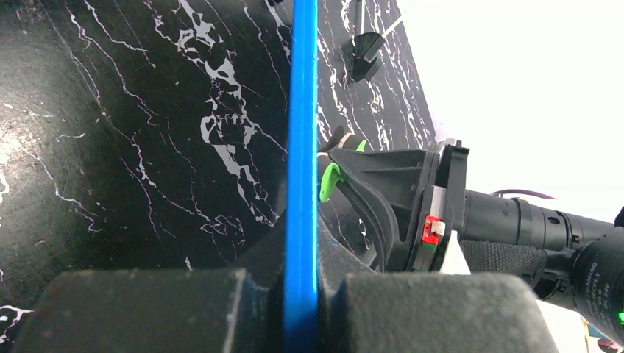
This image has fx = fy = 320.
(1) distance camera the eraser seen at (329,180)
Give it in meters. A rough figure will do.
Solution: about 0.25 m
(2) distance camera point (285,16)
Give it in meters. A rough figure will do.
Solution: about 0.32 m
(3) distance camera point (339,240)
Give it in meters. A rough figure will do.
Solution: about 0.34 m
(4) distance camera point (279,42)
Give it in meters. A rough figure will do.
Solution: about 0.31 m
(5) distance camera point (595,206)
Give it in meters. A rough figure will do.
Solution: about 0.64 m
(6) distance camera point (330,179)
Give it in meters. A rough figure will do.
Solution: about 0.25 m
